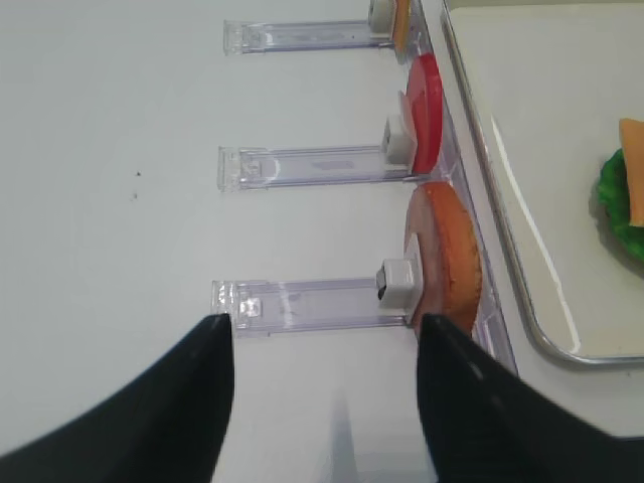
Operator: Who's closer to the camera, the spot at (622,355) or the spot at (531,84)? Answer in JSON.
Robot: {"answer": "spot at (622,355)"}
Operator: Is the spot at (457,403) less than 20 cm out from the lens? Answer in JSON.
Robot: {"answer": true}
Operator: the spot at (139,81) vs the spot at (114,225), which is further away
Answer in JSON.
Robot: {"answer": "spot at (139,81)"}
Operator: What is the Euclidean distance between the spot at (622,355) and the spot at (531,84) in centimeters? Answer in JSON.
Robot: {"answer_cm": 23.4}
